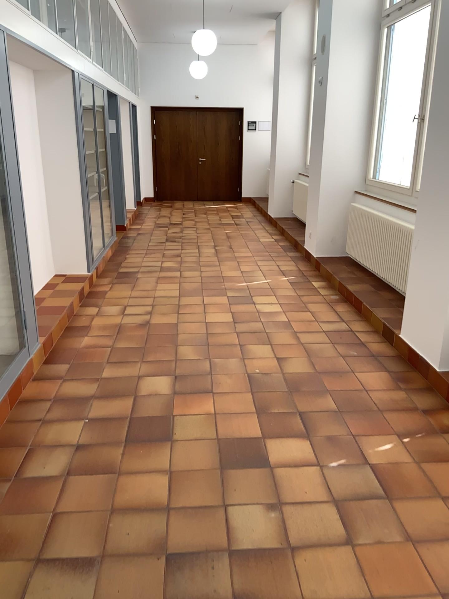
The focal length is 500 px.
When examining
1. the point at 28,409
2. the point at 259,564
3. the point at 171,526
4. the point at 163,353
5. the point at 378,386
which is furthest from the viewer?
the point at 163,353

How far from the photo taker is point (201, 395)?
10.3ft

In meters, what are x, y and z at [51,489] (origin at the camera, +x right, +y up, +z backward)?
(-0.79, -0.90, -2.31)

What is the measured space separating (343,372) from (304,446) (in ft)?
3.20

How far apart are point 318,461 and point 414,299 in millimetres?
1649

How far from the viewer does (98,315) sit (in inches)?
174

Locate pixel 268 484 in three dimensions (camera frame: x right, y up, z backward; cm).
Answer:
(21, -90, -236)

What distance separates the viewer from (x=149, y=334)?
4059 millimetres

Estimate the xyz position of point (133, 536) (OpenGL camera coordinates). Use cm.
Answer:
(-37, -99, -204)

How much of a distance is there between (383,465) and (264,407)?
2.55 feet

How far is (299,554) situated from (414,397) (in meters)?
1.55

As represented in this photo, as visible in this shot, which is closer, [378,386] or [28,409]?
[28,409]

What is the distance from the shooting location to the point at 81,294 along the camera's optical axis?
4.88 metres

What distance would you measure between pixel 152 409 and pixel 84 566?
1.14m

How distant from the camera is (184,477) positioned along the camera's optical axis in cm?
240

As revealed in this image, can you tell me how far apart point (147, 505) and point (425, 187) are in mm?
2650

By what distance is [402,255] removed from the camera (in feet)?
14.3

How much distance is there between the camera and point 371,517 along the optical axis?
2168mm

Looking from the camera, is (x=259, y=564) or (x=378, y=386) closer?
(x=259, y=564)

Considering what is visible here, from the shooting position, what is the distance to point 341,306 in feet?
15.6

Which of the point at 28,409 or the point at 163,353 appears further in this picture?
the point at 163,353

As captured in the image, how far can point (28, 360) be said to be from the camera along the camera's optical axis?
3270mm

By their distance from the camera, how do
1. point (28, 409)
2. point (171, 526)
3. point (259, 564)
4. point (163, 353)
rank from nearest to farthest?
point (259, 564), point (171, 526), point (28, 409), point (163, 353)
